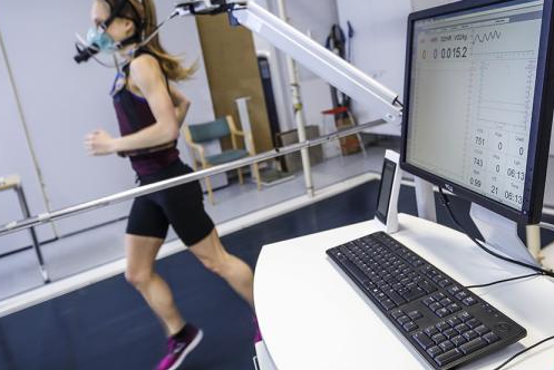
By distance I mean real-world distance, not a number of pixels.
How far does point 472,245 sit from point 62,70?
4.07 metres

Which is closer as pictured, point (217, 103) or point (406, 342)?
point (406, 342)

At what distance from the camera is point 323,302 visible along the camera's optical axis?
0.89m

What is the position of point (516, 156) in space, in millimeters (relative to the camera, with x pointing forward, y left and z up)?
(694, -374, 44)

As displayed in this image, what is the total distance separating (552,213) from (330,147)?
307 centimetres

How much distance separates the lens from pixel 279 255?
1.11 m

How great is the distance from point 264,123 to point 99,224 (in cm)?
208

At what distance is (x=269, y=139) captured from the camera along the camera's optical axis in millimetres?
5436

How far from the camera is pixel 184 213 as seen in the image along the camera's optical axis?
6.18ft

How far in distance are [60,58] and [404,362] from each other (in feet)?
14.0

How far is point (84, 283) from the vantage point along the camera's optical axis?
10.2 ft

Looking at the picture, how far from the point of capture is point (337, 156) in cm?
570

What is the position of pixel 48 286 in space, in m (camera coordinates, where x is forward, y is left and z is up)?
(3.17, 1.50, -0.67)

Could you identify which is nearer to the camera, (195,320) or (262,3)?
(195,320)

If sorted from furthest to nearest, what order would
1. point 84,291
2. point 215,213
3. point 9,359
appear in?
point 215,213 → point 84,291 → point 9,359

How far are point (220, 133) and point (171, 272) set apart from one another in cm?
210

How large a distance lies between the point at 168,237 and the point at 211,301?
123 cm

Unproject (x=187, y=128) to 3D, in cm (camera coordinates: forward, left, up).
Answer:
(469, 90, 58)

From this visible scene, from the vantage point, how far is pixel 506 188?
0.73 meters

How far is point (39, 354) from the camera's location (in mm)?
2380

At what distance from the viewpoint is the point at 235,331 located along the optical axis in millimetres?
2253

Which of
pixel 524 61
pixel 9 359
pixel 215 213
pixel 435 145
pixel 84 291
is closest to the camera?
pixel 524 61

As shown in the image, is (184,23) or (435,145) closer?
(435,145)
